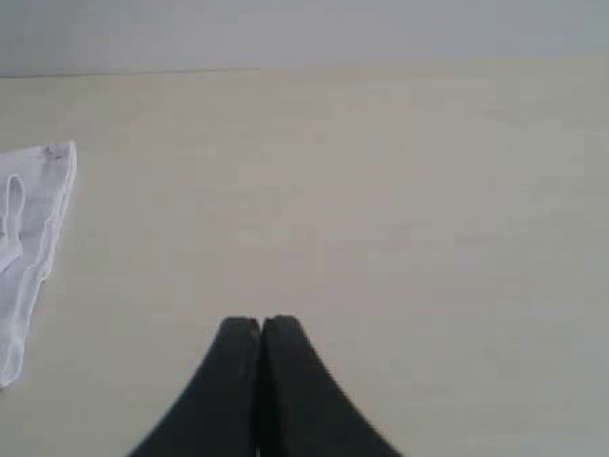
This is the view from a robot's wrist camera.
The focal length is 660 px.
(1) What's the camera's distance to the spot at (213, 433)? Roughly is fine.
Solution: Measured from the camera, the spot at (213, 433) is 8cm away.
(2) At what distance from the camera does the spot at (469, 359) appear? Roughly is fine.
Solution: Measured from the camera, the spot at (469, 359) is 36cm away.
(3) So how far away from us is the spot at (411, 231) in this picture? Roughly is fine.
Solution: Looking through the camera, the spot at (411, 231) is about 45cm away.
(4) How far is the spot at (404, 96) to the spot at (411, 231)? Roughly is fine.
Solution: From the spot at (404, 96) to the spot at (411, 231) it is 20cm.
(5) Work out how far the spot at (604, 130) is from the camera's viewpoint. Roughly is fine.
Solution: The distance from the camera to the spot at (604, 130) is 56cm.
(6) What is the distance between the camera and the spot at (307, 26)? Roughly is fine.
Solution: In this image, the depth of the spot at (307, 26) is roughly 63cm.
